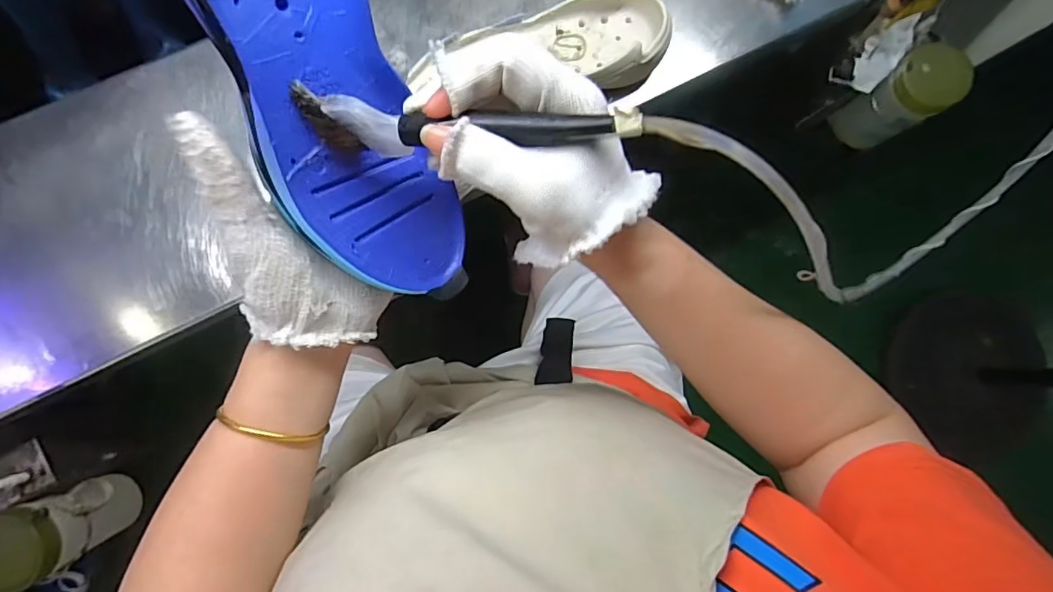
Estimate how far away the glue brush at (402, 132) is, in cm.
24.3
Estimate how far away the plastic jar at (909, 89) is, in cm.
65.2
